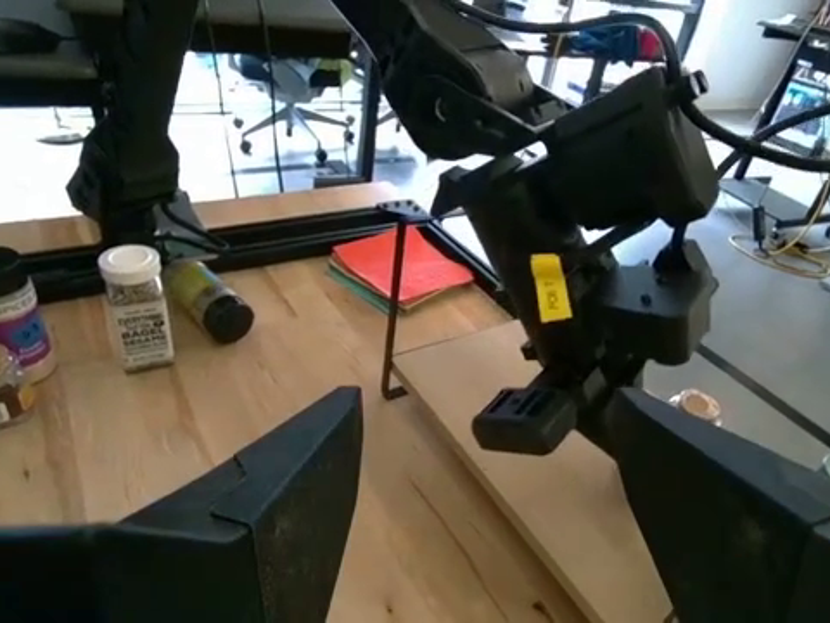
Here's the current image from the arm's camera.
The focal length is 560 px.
how big is the white-capped jar at (128, 265) lengthwise
[centimeters]
Answer:
Roughly 11.1 cm.
